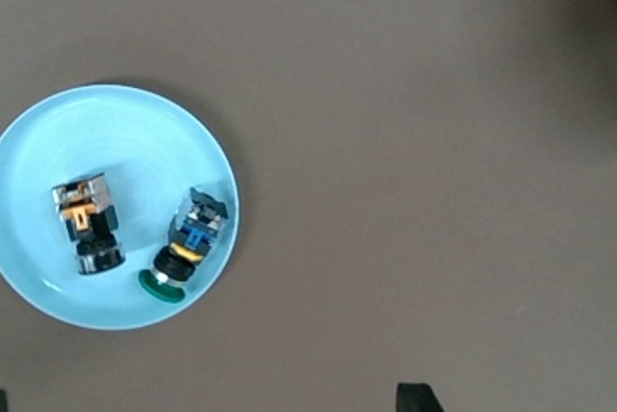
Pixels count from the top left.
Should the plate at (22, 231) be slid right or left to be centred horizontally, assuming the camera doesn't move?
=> right
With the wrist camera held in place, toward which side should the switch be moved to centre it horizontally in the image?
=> right
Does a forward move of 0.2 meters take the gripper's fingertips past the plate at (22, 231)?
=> No
